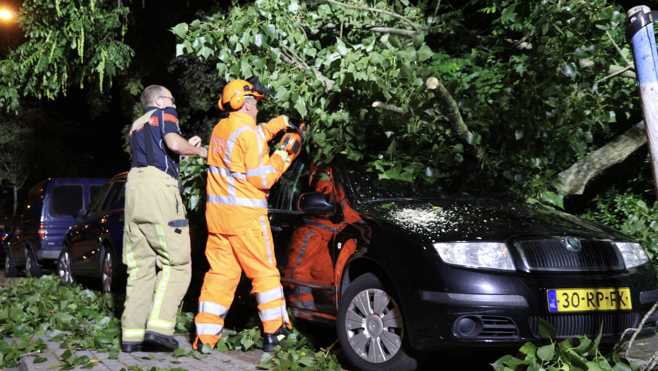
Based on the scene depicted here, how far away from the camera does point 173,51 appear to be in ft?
46.5

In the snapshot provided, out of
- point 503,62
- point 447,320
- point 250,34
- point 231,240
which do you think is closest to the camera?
point 447,320

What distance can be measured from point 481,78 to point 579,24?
11.7 feet

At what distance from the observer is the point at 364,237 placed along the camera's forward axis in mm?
4281

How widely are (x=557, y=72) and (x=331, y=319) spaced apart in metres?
2.68

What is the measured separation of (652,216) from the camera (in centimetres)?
648

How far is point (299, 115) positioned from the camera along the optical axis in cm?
562

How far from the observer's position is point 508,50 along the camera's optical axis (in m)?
8.58

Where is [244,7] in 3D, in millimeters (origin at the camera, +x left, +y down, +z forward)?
(794, -1673, 6289)

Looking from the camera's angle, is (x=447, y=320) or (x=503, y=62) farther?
(x=503, y=62)

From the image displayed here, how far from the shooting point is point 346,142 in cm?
527

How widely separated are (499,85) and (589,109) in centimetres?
127

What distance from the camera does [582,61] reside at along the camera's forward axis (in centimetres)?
557

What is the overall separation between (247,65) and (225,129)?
3.53 feet

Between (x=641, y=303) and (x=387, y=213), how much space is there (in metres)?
1.63

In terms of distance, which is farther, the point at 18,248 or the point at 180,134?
the point at 18,248

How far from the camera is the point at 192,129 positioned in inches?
498

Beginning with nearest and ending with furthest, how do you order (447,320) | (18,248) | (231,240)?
(447,320) < (231,240) < (18,248)

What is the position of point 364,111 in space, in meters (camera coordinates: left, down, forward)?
(-0.29, -0.59, 5.34)

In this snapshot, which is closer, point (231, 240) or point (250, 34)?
point (231, 240)

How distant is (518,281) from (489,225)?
47 centimetres

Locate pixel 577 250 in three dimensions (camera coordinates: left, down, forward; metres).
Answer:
(-1.48, 0.39, 3.96)

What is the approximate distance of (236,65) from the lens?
19.4 feet
